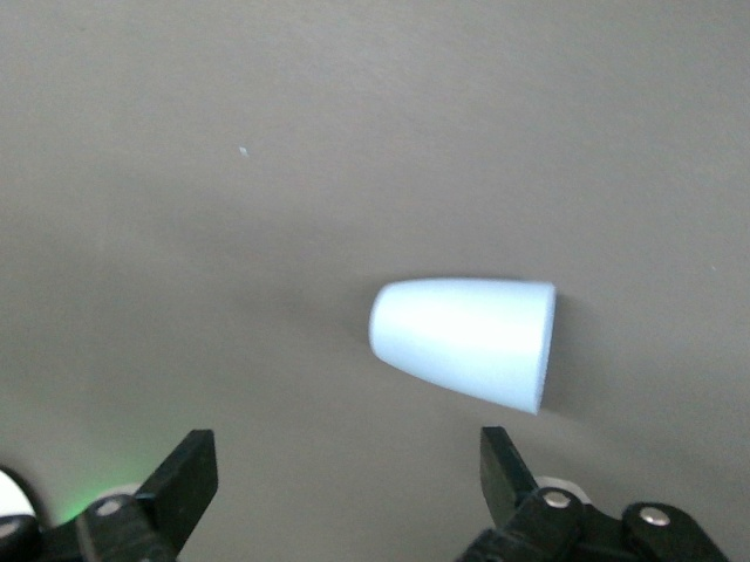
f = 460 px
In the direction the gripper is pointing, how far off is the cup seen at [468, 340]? approx. 11.4 cm
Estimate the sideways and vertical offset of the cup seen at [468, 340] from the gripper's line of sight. right: 6.4 cm and up: 2.0 cm
